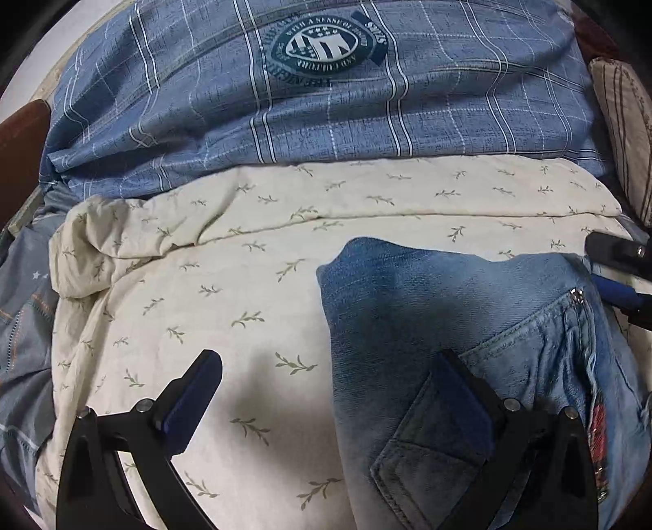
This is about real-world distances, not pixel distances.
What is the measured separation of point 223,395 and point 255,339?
4.3cm

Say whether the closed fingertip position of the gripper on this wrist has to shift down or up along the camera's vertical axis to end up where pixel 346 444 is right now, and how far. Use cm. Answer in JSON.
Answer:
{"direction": "down", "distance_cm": 3.7}

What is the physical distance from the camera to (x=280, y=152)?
255mm

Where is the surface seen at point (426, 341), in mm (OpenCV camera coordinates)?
(45, 27, 102)

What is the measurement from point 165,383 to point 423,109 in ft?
1.233

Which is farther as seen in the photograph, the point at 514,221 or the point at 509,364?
the point at 514,221

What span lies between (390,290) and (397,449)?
7.4 cm

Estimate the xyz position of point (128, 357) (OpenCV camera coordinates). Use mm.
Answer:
(-171, 67, 161)

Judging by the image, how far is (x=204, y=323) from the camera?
0.571 ft

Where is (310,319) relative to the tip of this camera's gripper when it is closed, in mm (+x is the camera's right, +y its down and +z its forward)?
(-9, -10, 29)

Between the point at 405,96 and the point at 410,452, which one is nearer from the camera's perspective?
the point at 410,452

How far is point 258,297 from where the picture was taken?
179 millimetres

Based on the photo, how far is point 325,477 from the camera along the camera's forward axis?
0.099 metres

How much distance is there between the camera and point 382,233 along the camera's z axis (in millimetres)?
198

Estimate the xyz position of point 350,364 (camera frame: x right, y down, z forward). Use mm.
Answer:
(11, 37, 106)

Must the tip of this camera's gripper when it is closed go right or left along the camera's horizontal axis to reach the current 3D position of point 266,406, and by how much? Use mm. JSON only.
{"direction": "left", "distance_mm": 33}

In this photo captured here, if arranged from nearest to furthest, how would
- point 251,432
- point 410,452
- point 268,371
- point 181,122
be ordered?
point 410,452
point 251,432
point 268,371
point 181,122

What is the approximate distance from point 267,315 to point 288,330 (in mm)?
21

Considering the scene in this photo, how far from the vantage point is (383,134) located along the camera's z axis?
24.5cm

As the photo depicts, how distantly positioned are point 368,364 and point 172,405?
0.080 meters

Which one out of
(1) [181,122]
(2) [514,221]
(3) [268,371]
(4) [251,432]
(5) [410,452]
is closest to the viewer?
(5) [410,452]

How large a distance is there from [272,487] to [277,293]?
0.130m

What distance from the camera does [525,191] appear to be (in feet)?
0.650

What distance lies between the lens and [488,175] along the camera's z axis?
0.721 ft

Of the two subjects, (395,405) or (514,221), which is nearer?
(395,405)

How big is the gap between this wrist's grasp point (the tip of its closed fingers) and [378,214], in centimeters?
13.2

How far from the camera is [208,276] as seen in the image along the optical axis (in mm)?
206
